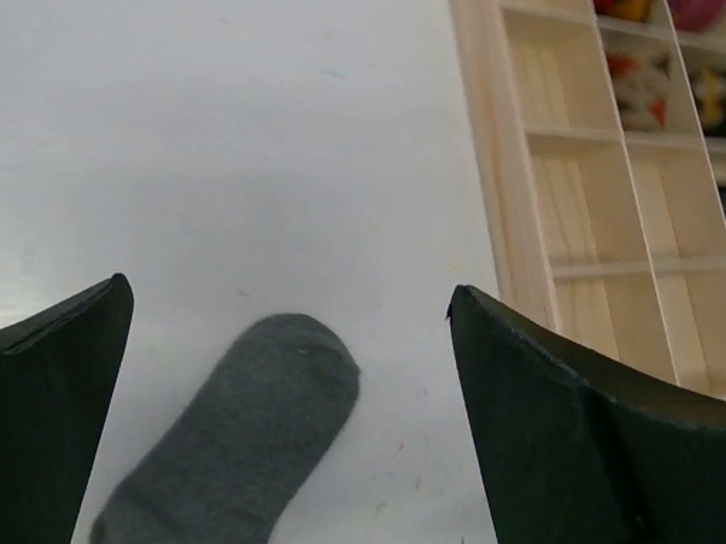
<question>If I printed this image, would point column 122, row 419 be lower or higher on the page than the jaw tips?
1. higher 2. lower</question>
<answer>2. lower</answer>
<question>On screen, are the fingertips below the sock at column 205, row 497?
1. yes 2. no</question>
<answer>2. no</answer>
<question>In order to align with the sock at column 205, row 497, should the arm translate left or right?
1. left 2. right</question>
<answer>1. left</answer>
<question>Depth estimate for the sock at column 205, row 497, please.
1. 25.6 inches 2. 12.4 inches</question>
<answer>2. 12.4 inches</answer>
